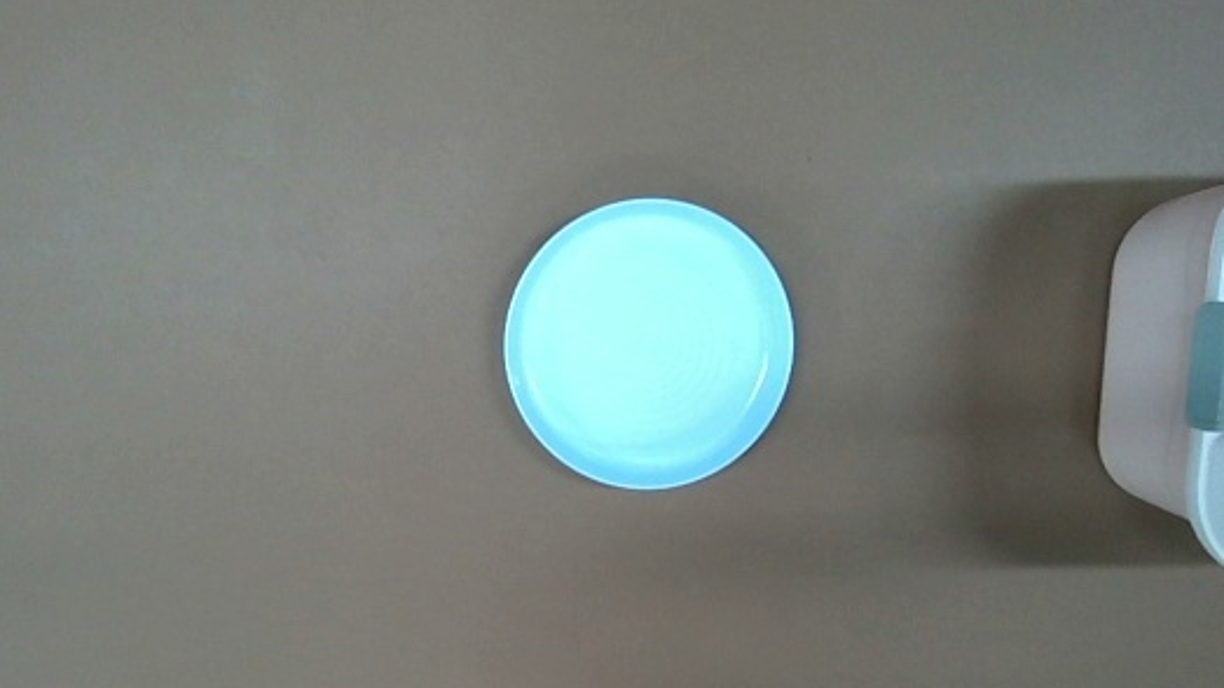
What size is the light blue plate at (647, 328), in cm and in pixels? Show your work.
Real size ≈ 18.5 cm
Edges: (504, 344), (792, 344)
Apparent size = 792 - 504 = 288 px
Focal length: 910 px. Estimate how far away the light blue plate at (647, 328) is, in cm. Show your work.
Distance from the camera = focal length × real size / apparent size = 910 × 18.5 / 288 = 58.5 cm
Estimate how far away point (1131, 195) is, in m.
0.58
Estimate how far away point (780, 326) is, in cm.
58.2
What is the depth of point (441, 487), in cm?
61.5
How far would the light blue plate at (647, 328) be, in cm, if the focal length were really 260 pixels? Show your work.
Distance from the camera = focal length × real size / apparent size = 260 × 18.5 / 288 = 16.7 cm
